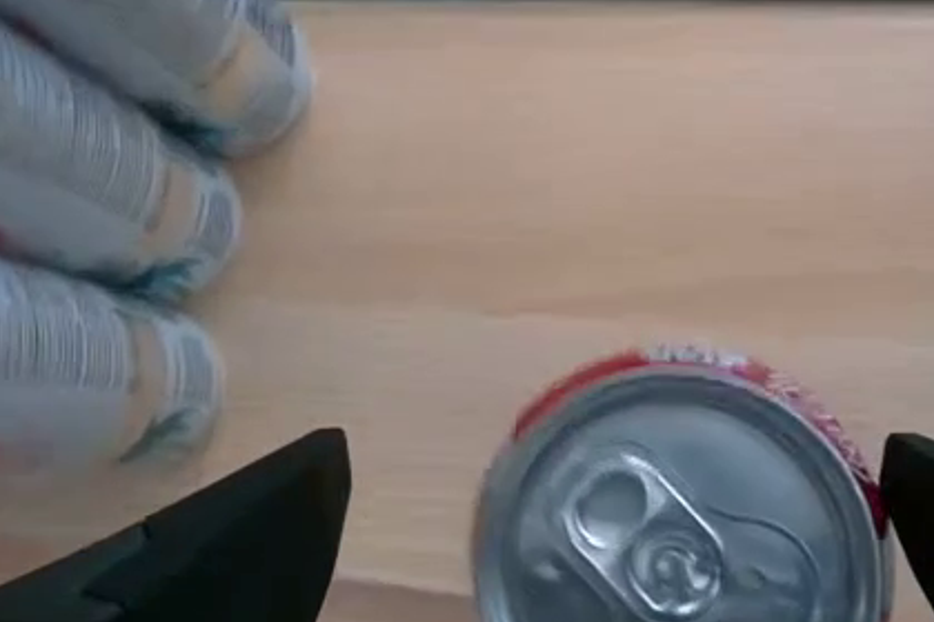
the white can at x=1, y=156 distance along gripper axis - 7.1cm
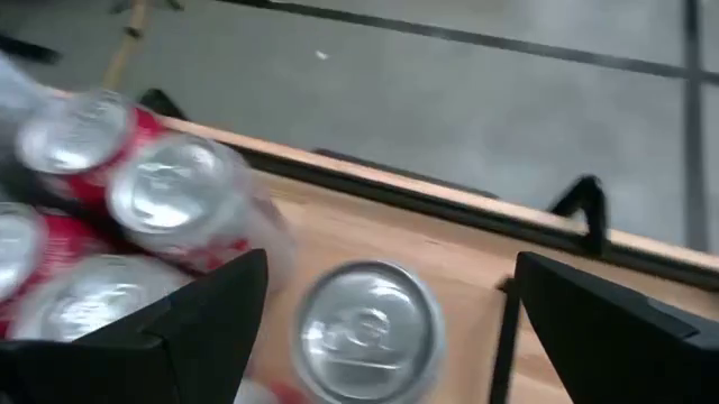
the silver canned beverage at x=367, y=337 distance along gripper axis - 1.5cm
